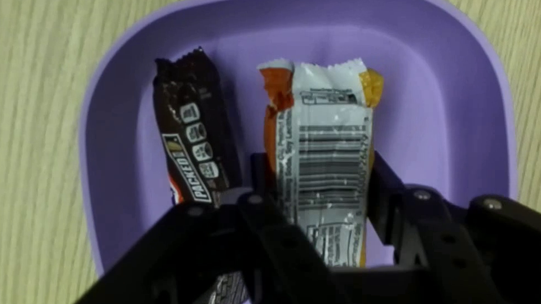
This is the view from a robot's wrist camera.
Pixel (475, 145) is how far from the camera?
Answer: 19.1 centimetres
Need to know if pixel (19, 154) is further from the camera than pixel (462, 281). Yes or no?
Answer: Yes
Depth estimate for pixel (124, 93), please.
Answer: 18.4 centimetres
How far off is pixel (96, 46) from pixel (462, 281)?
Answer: 17.9 centimetres
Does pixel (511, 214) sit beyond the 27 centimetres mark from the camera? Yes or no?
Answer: No
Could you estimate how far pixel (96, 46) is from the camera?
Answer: 19.0 centimetres
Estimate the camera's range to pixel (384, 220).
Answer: 14.2 centimetres
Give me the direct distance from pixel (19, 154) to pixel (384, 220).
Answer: 17.9 centimetres
